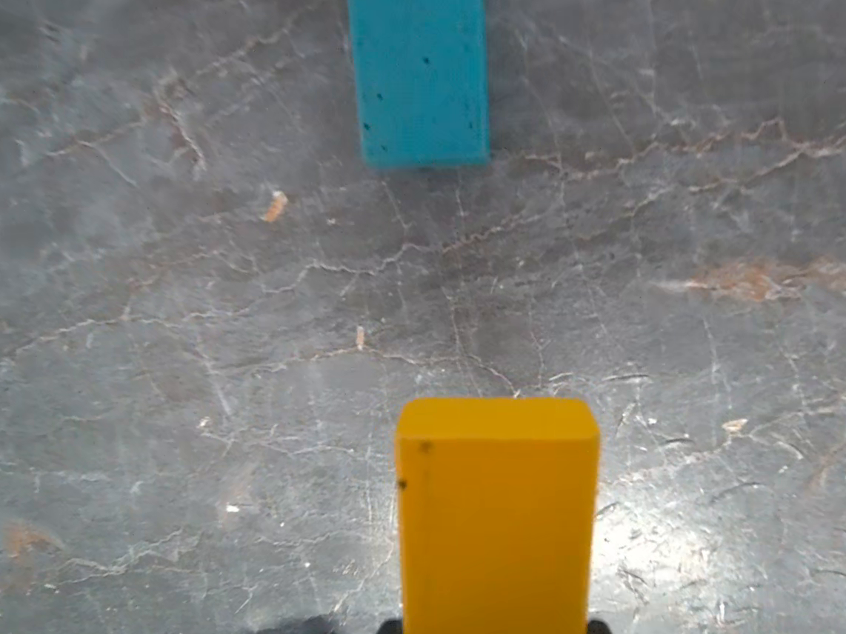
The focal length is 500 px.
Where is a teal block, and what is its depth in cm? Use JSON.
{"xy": [419, 55], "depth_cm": 10.9}
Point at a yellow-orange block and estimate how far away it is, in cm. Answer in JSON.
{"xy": [495, 524], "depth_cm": 7.0}
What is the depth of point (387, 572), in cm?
16.2
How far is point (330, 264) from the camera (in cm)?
13.6
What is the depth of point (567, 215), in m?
0.130
